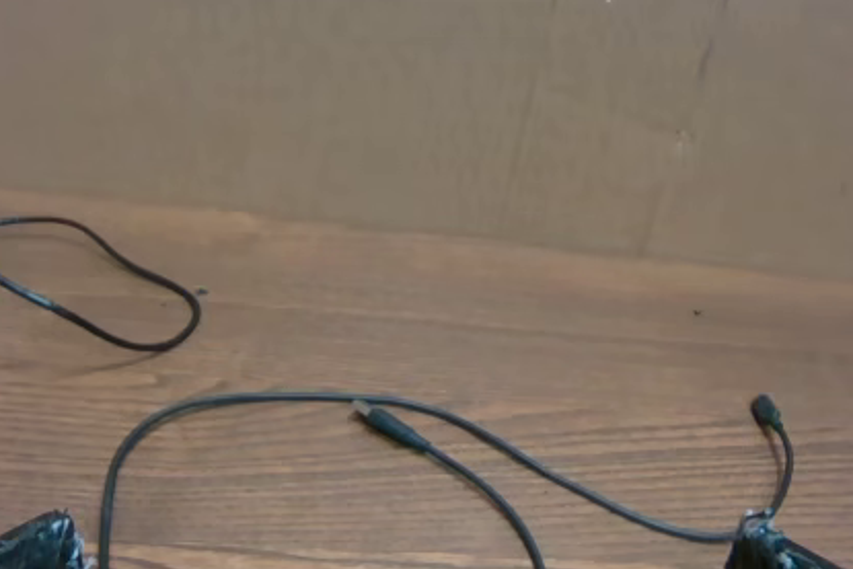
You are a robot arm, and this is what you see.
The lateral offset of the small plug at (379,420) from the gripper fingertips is two centimetres to the left.
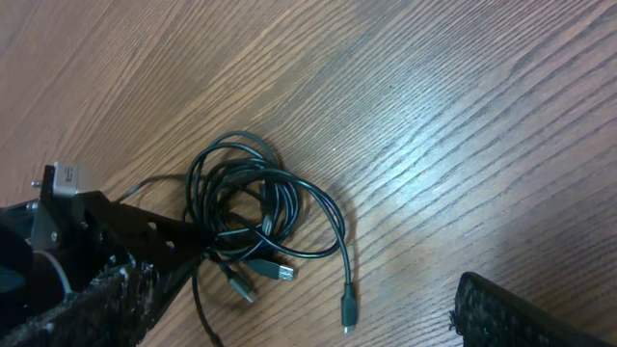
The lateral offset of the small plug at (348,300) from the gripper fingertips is three centimetres to the right.
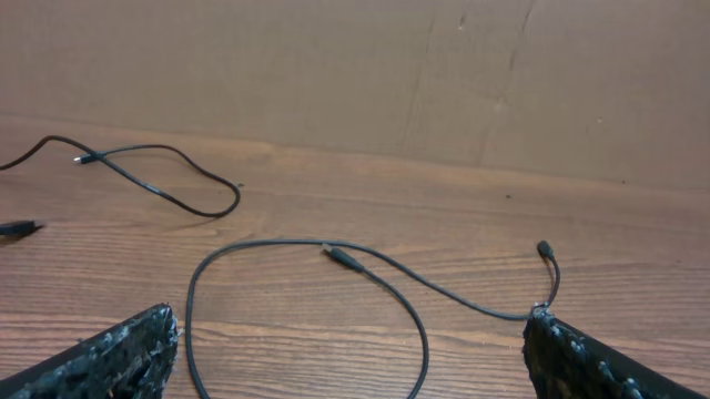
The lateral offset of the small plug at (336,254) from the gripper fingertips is two centimetres to the left.
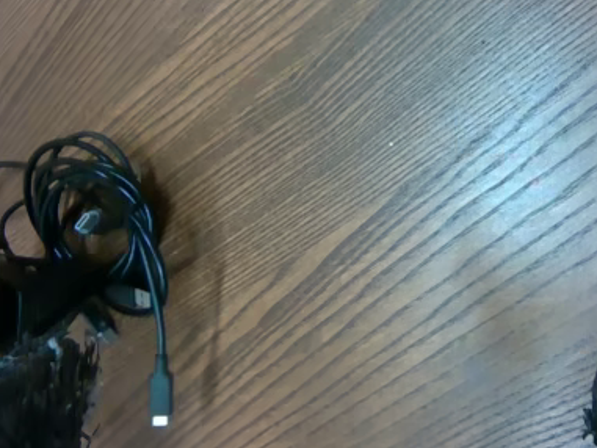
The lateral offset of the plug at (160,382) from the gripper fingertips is eleven centimetres to the left.
